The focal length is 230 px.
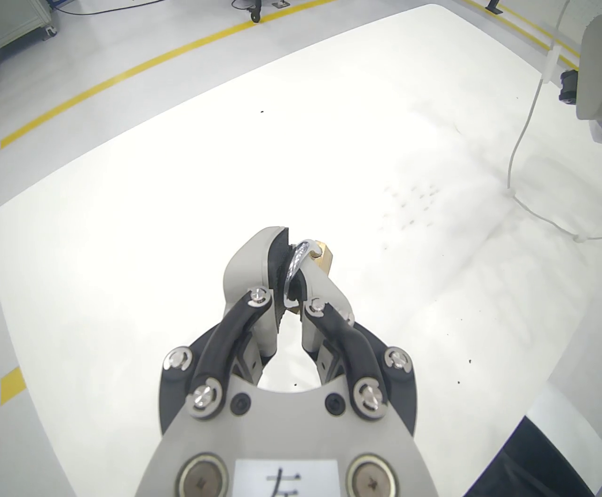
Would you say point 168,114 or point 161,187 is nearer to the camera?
point 161,187

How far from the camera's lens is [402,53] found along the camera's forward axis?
398 mm

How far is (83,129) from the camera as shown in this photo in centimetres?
128.8

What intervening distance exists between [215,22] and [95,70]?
38.97 inches

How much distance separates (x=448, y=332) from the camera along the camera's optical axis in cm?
24.3

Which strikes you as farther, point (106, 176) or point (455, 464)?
point (106, 176)

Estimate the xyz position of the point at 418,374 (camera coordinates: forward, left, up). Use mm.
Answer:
(229, -133, -132)

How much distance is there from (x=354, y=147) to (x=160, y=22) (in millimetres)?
2475

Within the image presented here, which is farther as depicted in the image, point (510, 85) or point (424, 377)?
point (510, 85)

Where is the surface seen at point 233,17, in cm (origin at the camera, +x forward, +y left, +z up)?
(171.2, 48.0, 189.0)

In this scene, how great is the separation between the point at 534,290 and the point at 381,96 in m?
0.35

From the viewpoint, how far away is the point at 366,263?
26.3cm

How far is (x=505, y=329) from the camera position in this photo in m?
0.25

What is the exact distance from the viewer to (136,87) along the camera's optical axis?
4.643 feet

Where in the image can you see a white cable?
(518, 142)

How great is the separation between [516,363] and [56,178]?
0.62 meters

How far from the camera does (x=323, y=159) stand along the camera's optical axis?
12.15 inches

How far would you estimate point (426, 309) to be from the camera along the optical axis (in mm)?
250
